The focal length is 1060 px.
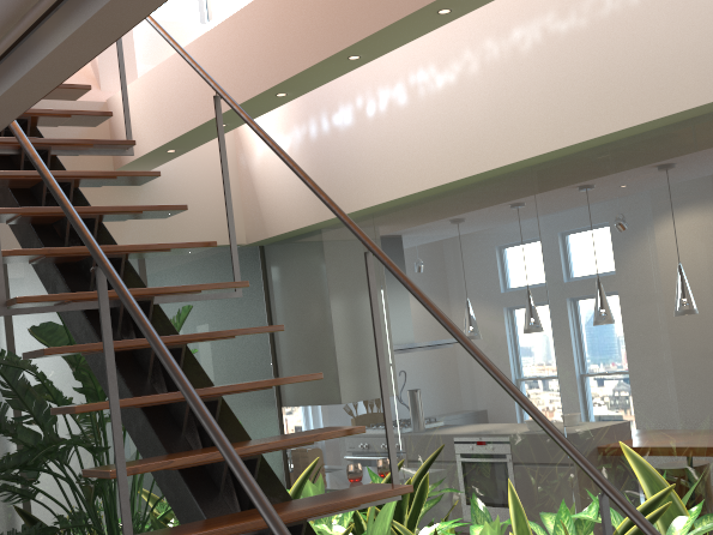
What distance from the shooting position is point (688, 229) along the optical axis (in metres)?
3.87

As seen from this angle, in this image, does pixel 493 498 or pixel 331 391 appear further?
pixel 331 391

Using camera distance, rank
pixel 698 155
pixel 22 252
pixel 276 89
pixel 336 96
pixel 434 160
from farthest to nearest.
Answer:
pixel 336 96 > pixel 434 160 > pixel 276 89 > pixel 698 155 > pixel 22 252

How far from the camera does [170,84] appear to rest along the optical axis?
530cm

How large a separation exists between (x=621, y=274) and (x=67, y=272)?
208 centimetres

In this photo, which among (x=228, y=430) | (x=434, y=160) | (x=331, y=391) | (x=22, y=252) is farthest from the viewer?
(x=331, y=391)

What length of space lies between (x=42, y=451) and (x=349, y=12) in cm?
203

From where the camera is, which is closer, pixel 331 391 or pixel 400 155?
pixel 400 155

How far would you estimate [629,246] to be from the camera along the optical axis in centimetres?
410

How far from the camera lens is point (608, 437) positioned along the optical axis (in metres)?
4.25

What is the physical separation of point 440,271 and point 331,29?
4.72 ft

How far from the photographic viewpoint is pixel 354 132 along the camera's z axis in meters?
5.36

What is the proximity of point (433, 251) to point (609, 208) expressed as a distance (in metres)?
1.15

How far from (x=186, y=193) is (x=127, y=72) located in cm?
75

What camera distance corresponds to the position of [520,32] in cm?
434

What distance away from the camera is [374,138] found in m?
5.22

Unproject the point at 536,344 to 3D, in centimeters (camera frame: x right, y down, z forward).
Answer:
(78, 34, 457)

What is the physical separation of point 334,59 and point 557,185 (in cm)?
106

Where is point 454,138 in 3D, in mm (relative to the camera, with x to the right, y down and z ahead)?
(438, -573, 4718)

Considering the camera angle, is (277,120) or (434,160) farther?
(277,120)

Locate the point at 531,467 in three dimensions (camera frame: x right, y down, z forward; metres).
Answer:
(0.77, 0.88, 4.63)

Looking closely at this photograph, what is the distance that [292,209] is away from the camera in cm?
589

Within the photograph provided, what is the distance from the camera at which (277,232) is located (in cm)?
604
